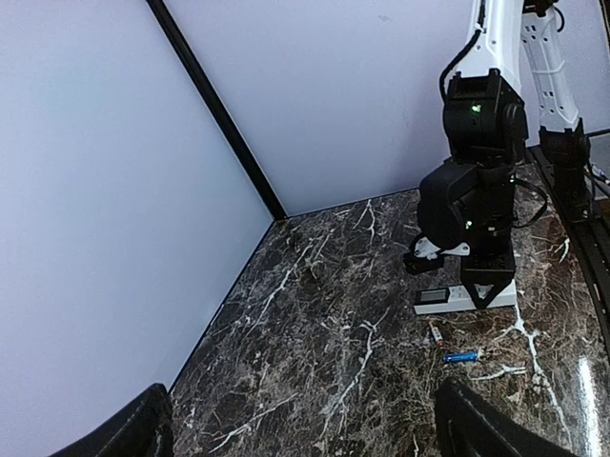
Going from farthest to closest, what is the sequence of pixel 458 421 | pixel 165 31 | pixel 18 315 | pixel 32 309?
pixel 165 31, pixel 32 309, pixel 18 315, pixel 458 421

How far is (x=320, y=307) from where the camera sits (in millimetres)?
575

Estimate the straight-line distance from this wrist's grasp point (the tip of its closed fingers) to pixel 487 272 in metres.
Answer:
0.319

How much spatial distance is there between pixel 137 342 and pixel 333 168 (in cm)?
64.8

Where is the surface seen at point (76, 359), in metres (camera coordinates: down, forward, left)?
(0.225, 0.448, 0.383)

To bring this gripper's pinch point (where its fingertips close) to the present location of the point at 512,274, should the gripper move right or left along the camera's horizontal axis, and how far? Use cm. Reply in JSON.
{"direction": "right", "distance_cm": 24.3}

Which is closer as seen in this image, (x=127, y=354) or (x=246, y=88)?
(x=127, y=354)

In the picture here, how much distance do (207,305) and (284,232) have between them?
0.283 metres

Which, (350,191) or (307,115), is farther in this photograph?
(350,191)

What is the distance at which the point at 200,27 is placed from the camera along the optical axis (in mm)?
733

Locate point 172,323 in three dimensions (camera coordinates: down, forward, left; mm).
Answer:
(198, 641, 263)

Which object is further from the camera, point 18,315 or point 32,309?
point 32,309

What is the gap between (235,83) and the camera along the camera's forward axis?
2.668 feet

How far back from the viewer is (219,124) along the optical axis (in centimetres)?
88.0

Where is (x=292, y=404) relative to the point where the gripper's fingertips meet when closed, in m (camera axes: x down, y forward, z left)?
(0.199, 0.337, 0.010)

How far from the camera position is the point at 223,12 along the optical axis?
2.265 ft

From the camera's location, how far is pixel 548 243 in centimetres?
41.6

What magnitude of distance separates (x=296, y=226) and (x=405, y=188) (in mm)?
309

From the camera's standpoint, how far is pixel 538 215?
0.464 metres

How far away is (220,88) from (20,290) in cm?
70.7

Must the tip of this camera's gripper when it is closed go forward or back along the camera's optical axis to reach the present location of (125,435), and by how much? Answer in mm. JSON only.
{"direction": "back", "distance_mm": 30}

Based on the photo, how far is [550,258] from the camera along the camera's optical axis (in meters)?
0.393

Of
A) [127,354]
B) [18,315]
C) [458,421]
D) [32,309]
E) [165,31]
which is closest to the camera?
[458,421]

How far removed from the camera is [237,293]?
736mm

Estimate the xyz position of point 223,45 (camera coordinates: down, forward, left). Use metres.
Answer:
(-0.485, 0.751, 0.194)

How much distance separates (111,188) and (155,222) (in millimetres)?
125
